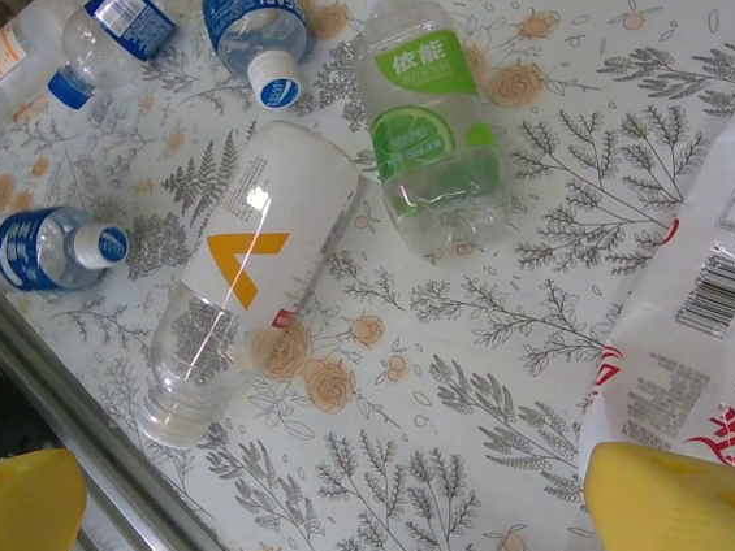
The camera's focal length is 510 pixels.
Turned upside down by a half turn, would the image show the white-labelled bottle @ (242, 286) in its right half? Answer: yes
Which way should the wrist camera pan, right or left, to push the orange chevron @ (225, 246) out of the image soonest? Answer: right
